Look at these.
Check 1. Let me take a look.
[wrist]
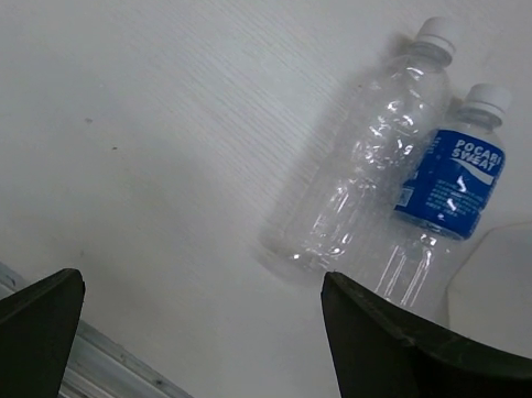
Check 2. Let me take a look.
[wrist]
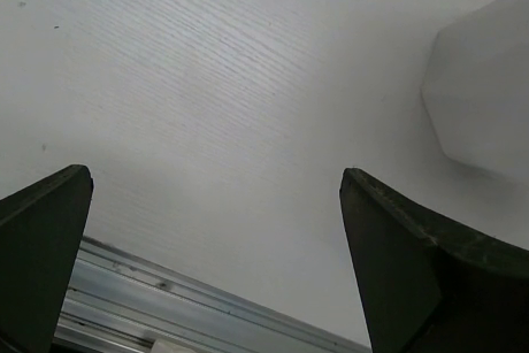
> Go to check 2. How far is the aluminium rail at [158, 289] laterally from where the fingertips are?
49 mm to the left
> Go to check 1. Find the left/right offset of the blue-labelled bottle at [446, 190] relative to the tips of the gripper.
171 mm to the right
